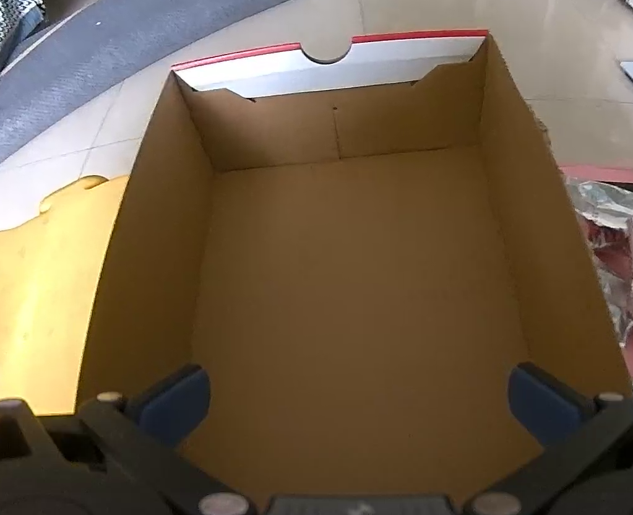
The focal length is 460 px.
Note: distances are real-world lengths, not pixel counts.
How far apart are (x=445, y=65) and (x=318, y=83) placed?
0.091 m

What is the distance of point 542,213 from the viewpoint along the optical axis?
229 mm

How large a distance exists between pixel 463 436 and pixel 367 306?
10.7cm

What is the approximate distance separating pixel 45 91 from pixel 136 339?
95.8 centimetres

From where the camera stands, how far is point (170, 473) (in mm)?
67

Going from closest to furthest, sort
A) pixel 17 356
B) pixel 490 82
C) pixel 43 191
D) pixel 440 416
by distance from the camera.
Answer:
pixel 440 416
pixel 490 82
pixel 17 356
pixel 43 191

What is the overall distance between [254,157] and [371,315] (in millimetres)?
168

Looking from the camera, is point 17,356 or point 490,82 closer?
point 490,82

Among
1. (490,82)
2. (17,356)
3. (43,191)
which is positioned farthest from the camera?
(43,191)

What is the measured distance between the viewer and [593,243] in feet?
0.929

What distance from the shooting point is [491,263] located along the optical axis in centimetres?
30.7

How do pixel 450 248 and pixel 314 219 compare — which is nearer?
pixel 450 248

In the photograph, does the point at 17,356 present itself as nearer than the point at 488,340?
No

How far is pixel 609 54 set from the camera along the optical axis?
2.754 ft

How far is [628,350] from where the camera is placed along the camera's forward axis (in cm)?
24.9

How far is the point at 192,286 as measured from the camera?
1.061 feet

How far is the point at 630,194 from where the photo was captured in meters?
0.295

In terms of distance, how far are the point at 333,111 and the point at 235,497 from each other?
31.2cm

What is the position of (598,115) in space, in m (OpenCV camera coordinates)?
(0.534, -0.277, 0.735)

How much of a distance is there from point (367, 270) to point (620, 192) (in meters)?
0.206

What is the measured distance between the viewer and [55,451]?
68 millimetres

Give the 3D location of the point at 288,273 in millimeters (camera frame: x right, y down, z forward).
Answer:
(-20, 11, 330)

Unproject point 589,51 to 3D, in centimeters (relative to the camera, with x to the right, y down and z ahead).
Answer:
(62.2, -48.5, 85.2)
